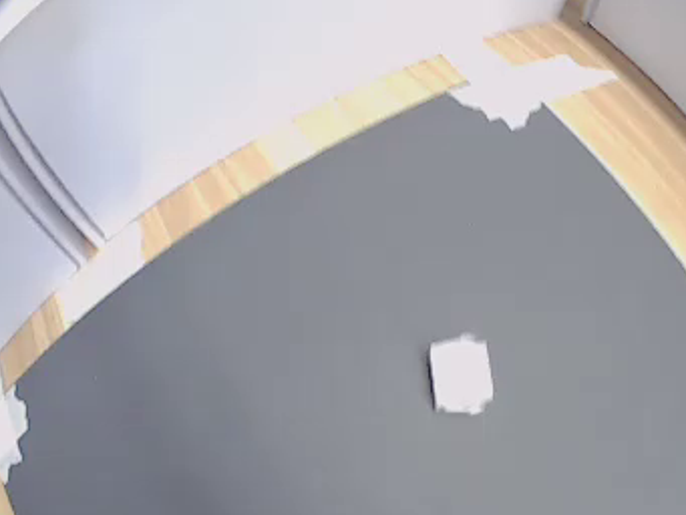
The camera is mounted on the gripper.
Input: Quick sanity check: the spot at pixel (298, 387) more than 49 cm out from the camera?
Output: Nope.
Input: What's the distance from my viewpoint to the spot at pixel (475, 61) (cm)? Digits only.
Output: 32.7
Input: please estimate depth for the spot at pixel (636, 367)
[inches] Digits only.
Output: 9.4
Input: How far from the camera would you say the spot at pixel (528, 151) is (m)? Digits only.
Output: 0.293
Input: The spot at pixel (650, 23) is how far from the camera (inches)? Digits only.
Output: 11.2
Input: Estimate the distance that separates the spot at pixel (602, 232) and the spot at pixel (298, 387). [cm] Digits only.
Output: 17.0
